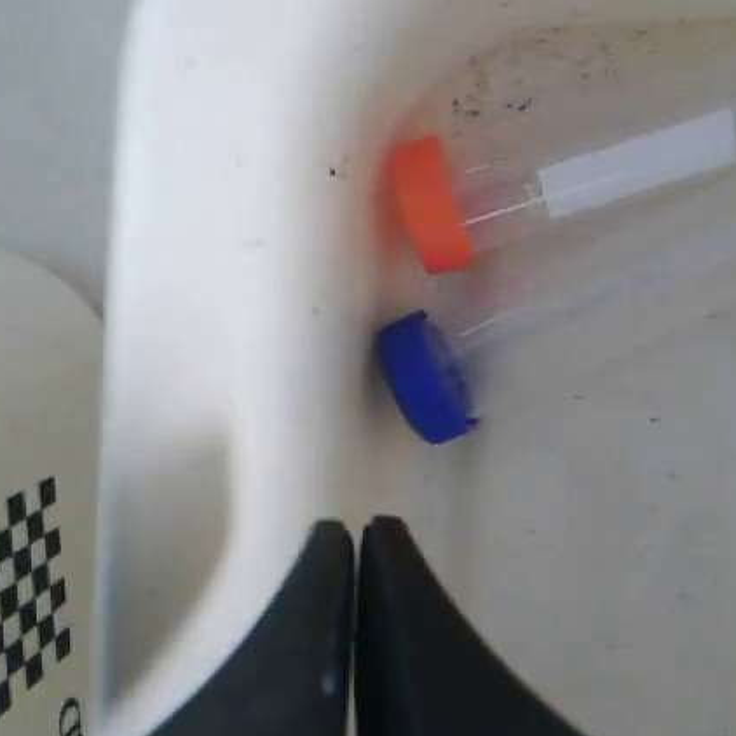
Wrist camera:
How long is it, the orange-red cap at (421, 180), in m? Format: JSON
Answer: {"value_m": 0.032}
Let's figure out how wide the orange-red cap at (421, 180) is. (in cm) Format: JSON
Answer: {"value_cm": 1.3}
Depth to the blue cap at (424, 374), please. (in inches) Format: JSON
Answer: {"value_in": 8.1}
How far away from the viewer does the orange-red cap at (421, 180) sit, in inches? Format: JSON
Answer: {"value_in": 7.9}
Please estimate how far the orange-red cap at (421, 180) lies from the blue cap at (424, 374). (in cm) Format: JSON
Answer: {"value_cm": 4.6}
